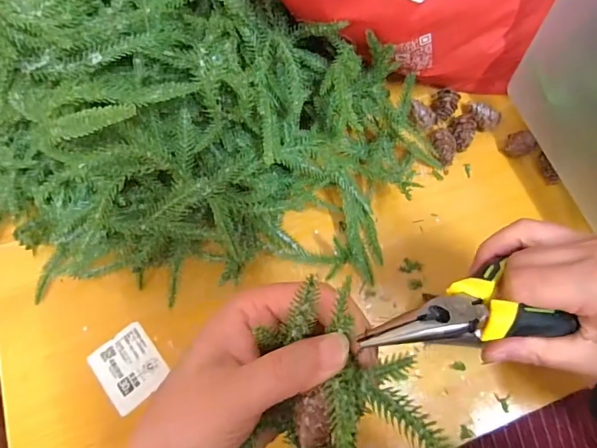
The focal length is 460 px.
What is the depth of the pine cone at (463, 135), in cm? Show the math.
Opposite edges: (454, 117), (466, 149)
Actual size ≈ 3.3 cm
Size in pixels = √((466 − 454)² + (149 − 117)²) = 34 px
Distance from the camera = focal length × actual size / size in pixels = 460 × 3.3 / 34 = 44.6 cm
